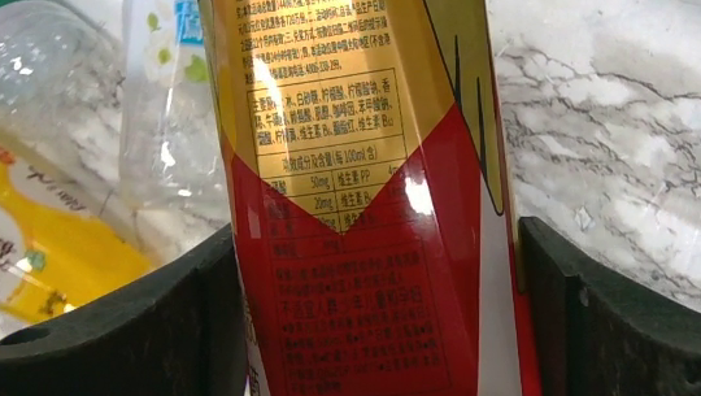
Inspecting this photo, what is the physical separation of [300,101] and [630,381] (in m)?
0.068

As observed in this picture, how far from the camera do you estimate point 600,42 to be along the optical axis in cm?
25.4

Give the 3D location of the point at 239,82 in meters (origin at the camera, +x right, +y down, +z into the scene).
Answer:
(-0.020, -0.022, 0.107)

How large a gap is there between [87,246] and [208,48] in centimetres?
19.7

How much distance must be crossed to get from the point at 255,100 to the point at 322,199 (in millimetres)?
22

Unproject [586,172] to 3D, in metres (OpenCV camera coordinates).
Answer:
(0.113, -0.012, 0.260)

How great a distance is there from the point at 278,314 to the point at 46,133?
277mm

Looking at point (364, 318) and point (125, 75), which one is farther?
point (125, 75)

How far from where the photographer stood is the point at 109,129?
0.320 meters

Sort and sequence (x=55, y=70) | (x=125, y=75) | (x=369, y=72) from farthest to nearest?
(x=55, y=70) → (x=125, y=75) → (x=369, y=72)

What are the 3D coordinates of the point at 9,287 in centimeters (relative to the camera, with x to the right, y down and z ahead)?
(-15.0, 3.9, 27.1)

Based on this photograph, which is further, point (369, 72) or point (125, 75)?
point (125, 75)

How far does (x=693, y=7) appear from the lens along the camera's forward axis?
0.243 m

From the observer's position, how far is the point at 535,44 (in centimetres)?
26.2

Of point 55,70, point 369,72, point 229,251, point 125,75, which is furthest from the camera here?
point 55,70

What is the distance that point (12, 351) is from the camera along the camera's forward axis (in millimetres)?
70

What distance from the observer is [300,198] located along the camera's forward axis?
0.337ft

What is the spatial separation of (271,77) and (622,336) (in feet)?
0.234

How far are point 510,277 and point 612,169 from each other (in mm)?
181

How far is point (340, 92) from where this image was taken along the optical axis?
10.0cm

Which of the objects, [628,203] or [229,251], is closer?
[229,251]

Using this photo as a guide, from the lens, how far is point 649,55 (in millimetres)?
249

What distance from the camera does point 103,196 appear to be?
1.059ft
